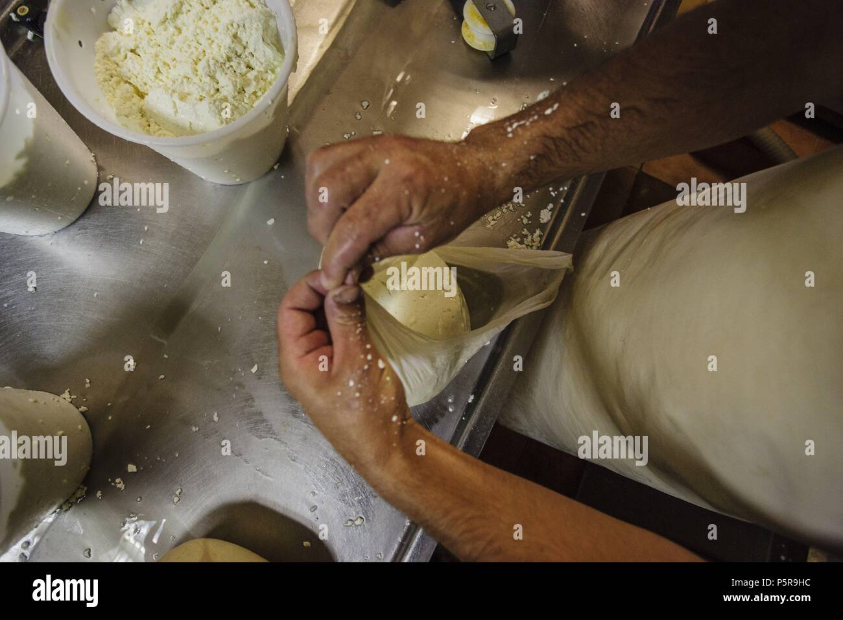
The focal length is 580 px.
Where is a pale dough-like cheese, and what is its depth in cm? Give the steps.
Pixel: (421, 302)
Endpoints: (377, 271), (469, 330)
Apparent size = √((469 − 377)² + (330 − 271)²) = 109 px
True size ≈ 9.5 cm
Depth = focal length × true size ÷ apparent size = 580 × 9.5 ÷ 109 = 50.6 cm
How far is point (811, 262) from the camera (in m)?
0.329
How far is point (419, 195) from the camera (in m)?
0.353
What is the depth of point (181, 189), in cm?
56.5
